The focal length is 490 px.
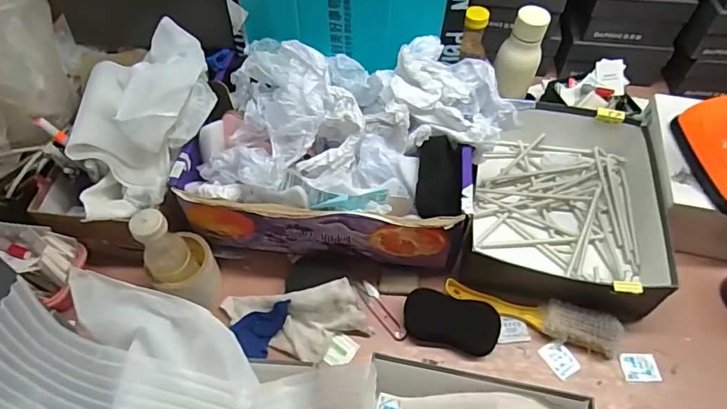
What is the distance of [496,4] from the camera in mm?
885

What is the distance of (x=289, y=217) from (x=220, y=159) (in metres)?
0.146

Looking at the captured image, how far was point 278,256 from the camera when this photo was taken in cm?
75.7

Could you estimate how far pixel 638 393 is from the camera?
2.143ft

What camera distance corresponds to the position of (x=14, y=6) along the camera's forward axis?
684 mm

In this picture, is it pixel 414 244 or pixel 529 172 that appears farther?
pixel 529 172

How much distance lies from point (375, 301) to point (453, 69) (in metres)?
0.352

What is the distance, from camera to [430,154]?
26.82 inches

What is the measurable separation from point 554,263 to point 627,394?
7.35 inches

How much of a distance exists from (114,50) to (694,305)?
100.5 centimetres

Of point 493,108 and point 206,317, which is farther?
point 493,108

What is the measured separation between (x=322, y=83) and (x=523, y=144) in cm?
38.3

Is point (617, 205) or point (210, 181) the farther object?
point (617, 205)

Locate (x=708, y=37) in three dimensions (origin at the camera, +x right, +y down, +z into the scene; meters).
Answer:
(0.584, -0.284, 0.851)

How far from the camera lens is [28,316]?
429mm

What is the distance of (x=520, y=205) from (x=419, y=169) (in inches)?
8.30

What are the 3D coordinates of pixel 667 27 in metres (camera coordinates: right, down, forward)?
(0.529, -0.308, 0.870)

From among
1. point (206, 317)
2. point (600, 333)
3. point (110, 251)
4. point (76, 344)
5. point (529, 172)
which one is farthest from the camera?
point (529, 172)

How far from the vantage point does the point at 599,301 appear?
0.673 m

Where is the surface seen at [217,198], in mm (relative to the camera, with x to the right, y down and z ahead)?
(-194, -8, 648)

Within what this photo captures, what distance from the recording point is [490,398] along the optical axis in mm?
542

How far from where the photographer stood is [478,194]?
824 mm

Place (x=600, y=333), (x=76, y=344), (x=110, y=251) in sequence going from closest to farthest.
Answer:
(x=76, y=344), (x=600, y=333), (x=110, y=251)
